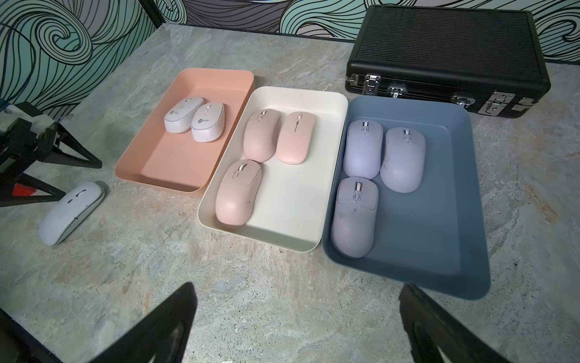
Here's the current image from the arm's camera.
<question>I'm trying to aim at the black latched case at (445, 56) — tell me the sideways and up/down shift. (in millimeters) Answer in JSON. Use signs: + is right and up.</question>
<answer>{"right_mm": 262, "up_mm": 109}</answer>
<question>Relative to my fingertips, how far to the side is the blue tray at (423, 236), in millimeters? Answer in JSON. Use signs: + is right.</question>
<answer>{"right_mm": 180}</answer>
<question>From the wrist camera view, how far is the cream tray at (282, 204) from the fingertips, in millimeters? Answer in JSON.</question>
<answer>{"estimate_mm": 240}</answer>
<question>Relative to my gripper, is the orange tray at (176, 163) on the left or the right? Answer in JSON.</question>
<answer>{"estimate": "left"}</answer>
<question>How far in front of the tool tip does the black latched case sit along the tool axis, ignoring sideways offset, in millimeters? Answer in JSON.</question>
<answer>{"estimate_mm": 349}</answer>
